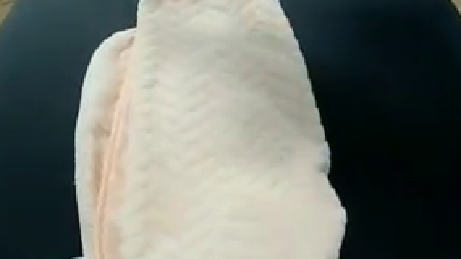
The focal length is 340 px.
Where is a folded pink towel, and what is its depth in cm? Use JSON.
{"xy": [214, 165], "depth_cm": 24.3}
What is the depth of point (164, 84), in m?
0.292
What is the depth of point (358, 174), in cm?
26.5
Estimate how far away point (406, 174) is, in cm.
26.1
